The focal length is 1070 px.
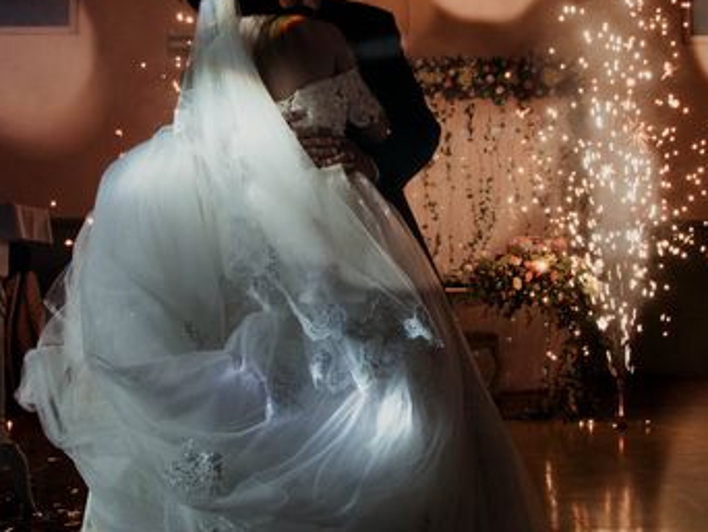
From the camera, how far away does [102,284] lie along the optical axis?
6.57 feet

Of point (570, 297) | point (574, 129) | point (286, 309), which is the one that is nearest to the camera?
point (286, 309)

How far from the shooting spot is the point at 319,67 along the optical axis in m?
2.16

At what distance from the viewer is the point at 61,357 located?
2.15 metres

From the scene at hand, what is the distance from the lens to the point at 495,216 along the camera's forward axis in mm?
8699

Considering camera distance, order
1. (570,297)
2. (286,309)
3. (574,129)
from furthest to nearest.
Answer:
1. (574,129)
2. (570,297)
3. (286,309)

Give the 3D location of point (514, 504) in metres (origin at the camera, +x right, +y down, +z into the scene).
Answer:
(0.33, 0.49, 2.18)

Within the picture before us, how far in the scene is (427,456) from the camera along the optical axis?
200 centimetres

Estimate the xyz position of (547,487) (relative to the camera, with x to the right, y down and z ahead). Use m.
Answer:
(0.82, 0.94, 4.47)

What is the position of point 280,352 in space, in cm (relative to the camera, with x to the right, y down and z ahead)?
(-13, 16, 196)

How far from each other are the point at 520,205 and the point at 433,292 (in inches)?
264

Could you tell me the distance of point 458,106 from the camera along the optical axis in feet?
28.8

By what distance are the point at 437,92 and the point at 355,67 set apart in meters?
6.65

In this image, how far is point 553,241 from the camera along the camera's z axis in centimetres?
675

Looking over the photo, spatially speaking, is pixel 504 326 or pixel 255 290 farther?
pixel 504 326

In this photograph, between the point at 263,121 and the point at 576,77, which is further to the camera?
the point at 576,77

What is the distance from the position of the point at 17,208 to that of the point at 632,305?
5.93 meters

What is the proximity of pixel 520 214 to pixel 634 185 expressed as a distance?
3.14 feet

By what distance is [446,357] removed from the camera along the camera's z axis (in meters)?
2.10

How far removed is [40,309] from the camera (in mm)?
7500

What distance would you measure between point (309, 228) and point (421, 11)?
284 inches

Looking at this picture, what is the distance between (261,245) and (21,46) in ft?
25.1

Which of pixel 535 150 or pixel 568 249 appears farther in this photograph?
pixel 535 150
